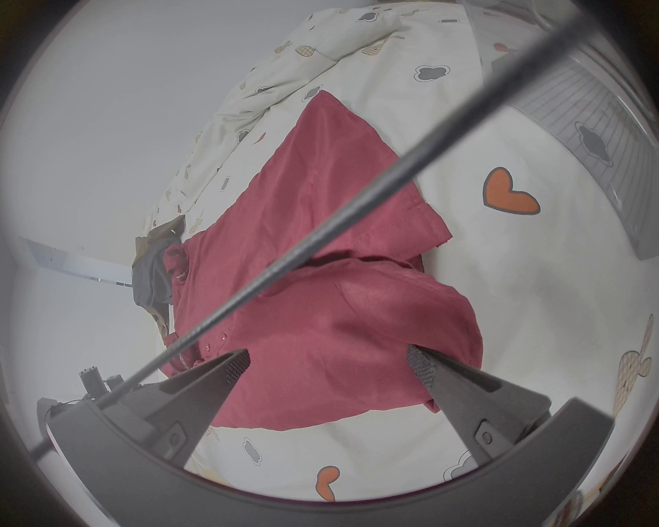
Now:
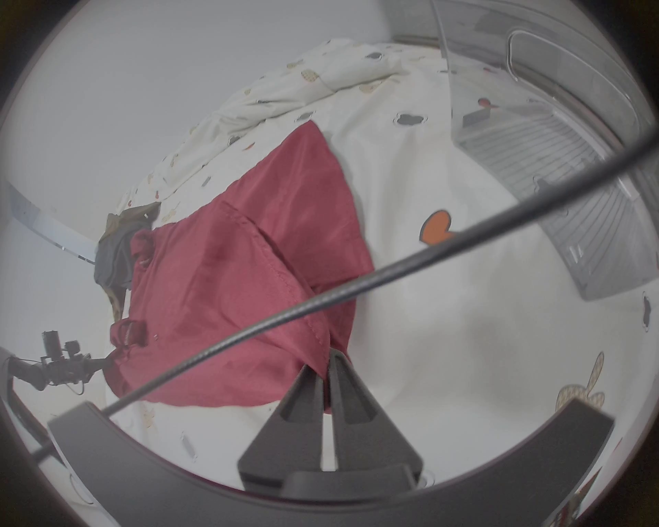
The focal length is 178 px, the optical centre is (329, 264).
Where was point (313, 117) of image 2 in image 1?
[323, 89]
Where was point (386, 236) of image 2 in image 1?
[447, 204]
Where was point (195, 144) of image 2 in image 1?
[204, 150]
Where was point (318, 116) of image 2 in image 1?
[328, 88]
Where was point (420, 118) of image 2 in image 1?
[443, 70]
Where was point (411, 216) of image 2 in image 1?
[468, 177]
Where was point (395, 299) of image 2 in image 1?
[470, 274]
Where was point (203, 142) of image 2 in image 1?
[212, 146]
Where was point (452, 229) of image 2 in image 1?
[516, 188]
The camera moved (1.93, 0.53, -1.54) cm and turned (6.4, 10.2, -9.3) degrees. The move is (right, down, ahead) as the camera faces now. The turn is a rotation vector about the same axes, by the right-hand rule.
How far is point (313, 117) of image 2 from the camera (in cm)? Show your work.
In image 1: (323, 89)
Lens distortion: too large to triangulate
Depth ≈ 27.6 cm
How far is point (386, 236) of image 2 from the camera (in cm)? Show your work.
In image 1: (447, 204)
Lens distortion: too large to triangulate
Depth ≈ 13.5 cm
